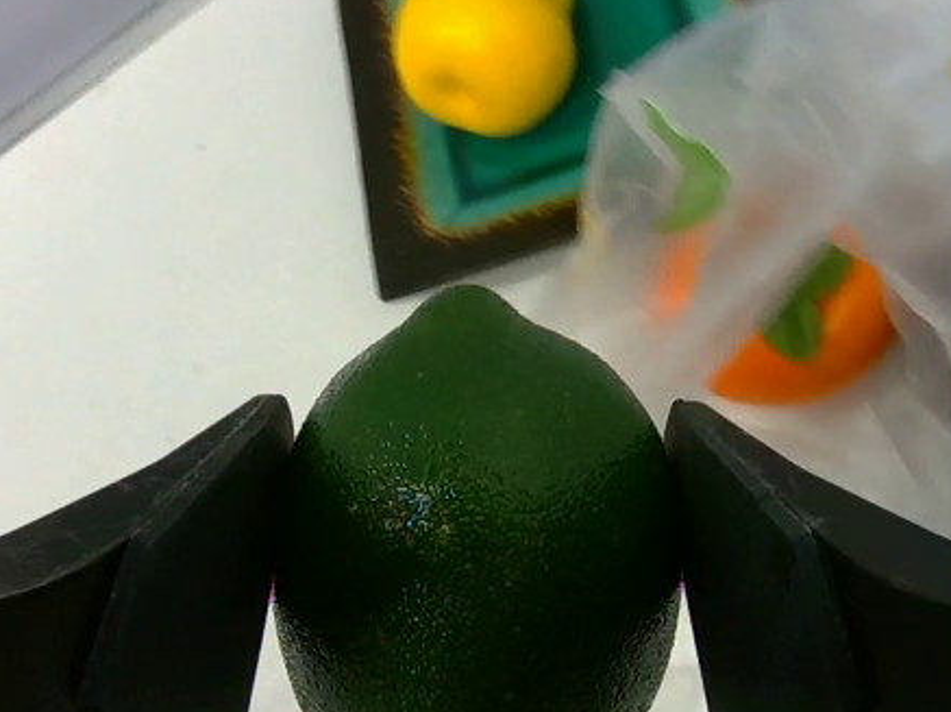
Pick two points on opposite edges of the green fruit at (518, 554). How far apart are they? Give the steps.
Real size: about 5.6 cm
Edge pixels: (279, 554), (673, 554)
Apparent size = 673 - 279 = 394 px
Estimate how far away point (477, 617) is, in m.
0.10
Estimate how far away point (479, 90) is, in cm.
35.6
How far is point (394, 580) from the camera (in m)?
0.11
